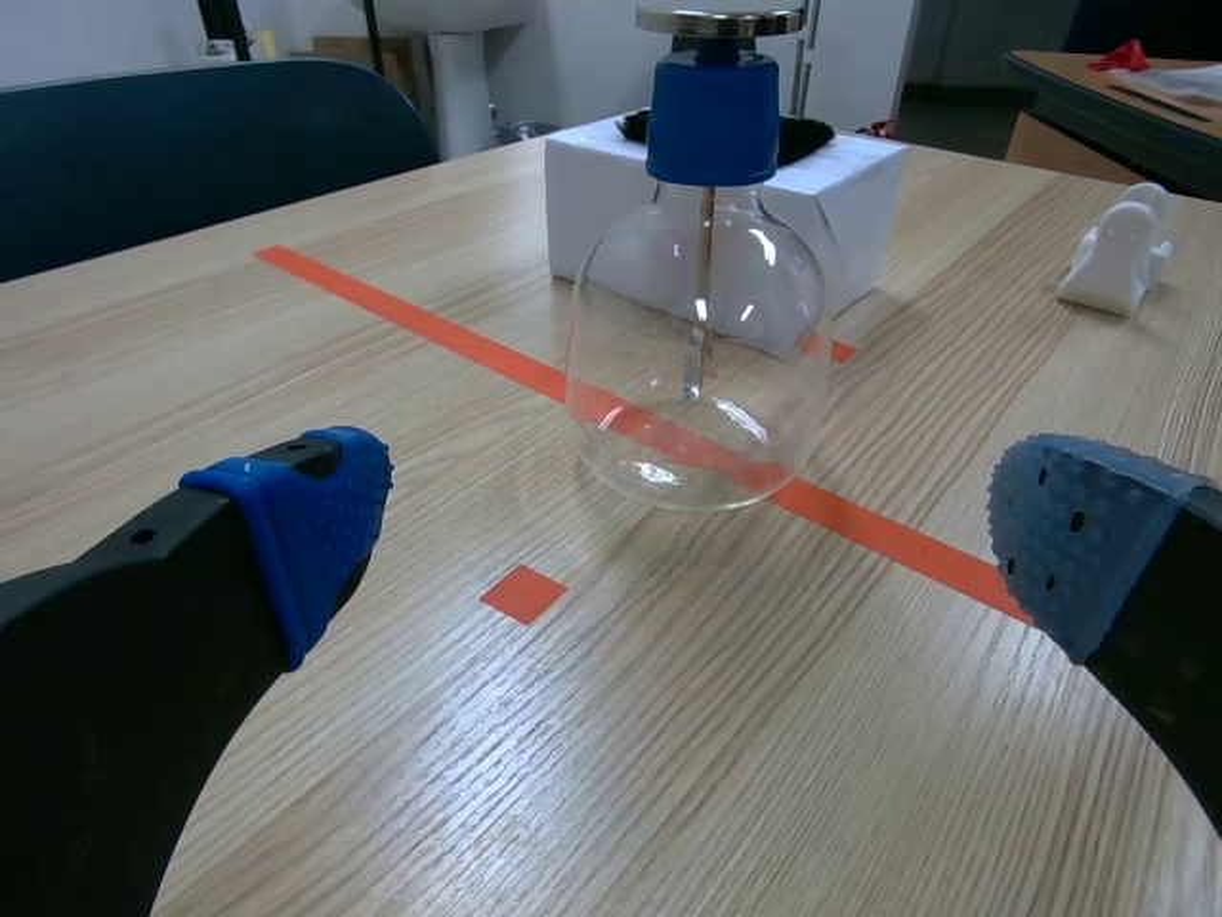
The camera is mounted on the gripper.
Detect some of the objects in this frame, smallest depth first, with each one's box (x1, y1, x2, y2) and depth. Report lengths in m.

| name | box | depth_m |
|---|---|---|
| black object | [0, 436, 346, 917] | 0.066 |
| black object | [1085, 487, 1222, 833] | 0.081 |
| clear glass bottle | [567, 50, 831, 510] | 0.229 |
| red object | [481, 564, 567, 625] | 0.237 |
| red object | [256, 246, 1031, 623] | 0.249 |
| white box | [546, 118, 907, 315] | 0.344 |
| black object | [617, 109, 834, 166] | 0.374 |
| white ghost figurine | [1056, 183, 1172, 315] | 0.396 |
| dark blue chair | [0, 59, 437, 281] | 0.496 |
| cardboard box | [288, 36, 424, 109] | 2.174 |
| black object | [493, 120, 559, 147] | 2.318 |

